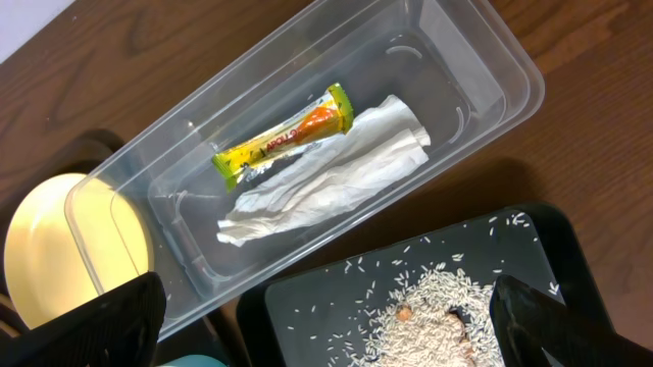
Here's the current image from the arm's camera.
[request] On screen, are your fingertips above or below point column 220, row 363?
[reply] above
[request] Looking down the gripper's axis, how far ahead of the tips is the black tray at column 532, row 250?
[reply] 15.1 cm
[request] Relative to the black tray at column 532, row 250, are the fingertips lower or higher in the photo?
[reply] lower
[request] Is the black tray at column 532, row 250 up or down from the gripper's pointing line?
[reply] down
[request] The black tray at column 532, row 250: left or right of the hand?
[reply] right
